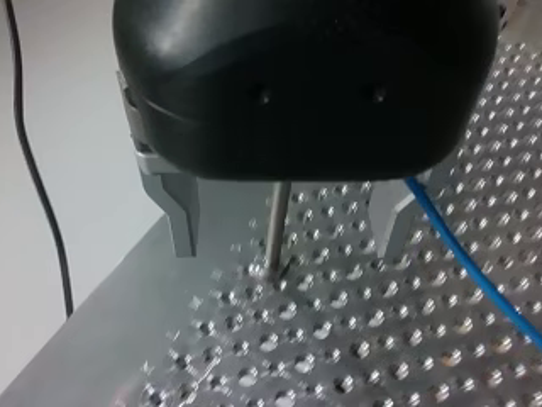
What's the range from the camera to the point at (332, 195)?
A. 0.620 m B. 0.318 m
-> B
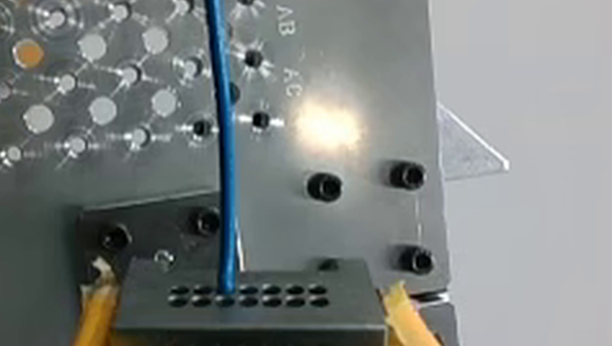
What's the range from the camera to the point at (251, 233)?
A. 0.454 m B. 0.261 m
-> B
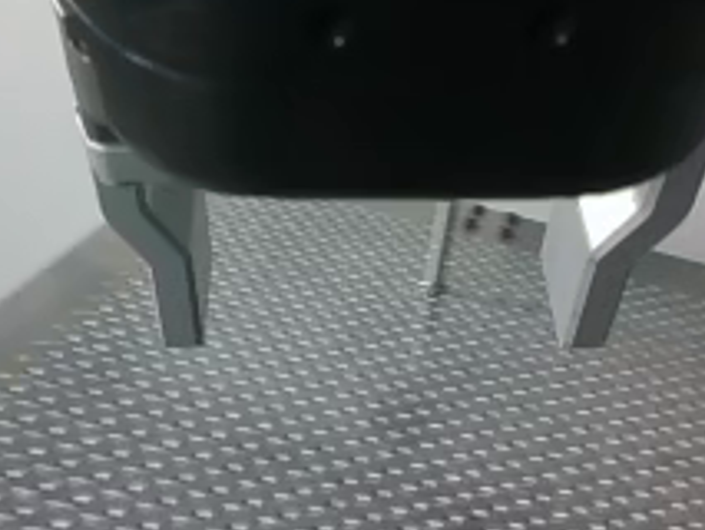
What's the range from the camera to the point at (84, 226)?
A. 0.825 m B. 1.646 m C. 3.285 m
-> B
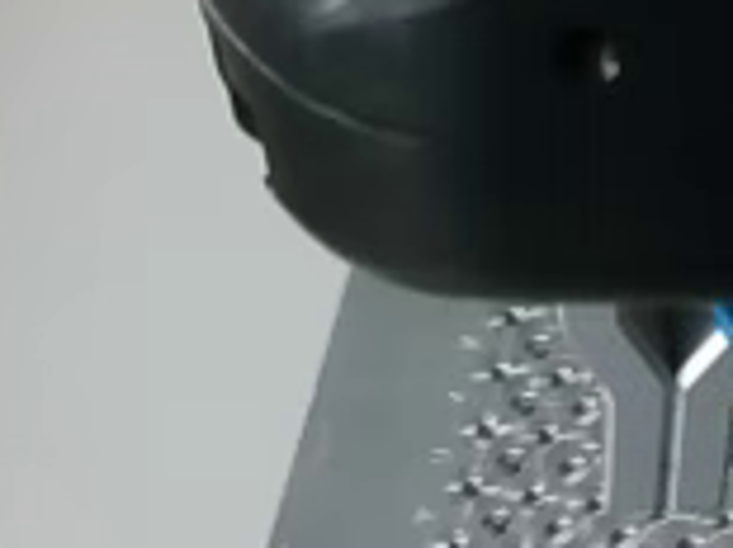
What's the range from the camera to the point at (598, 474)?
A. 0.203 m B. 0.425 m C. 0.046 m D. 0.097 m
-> B
